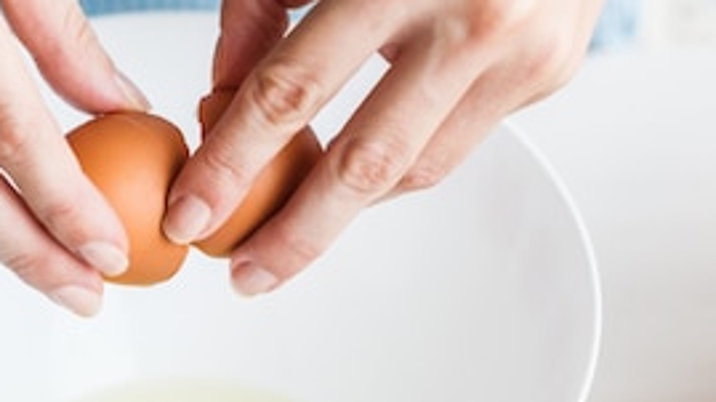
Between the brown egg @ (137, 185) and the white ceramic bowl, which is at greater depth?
white ceramic bowl
